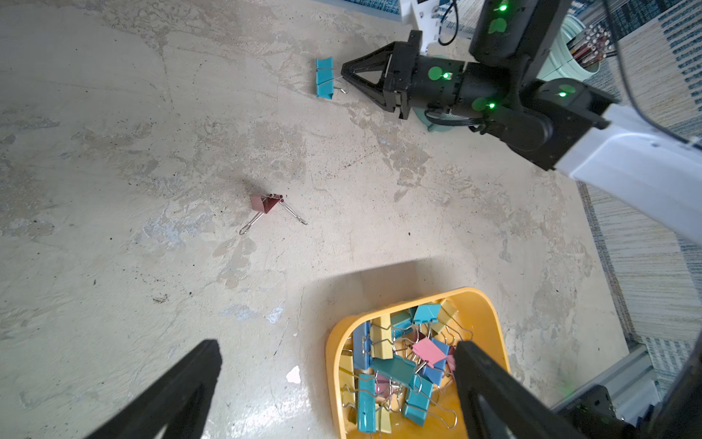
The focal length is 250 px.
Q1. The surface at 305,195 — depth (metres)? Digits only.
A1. 0.34

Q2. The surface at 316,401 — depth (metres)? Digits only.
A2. 0.29

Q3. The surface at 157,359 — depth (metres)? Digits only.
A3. 0.25

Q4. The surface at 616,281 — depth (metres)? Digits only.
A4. 0.57

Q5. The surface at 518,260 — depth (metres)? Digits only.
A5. 0.47

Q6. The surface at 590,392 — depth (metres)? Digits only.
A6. 0.46

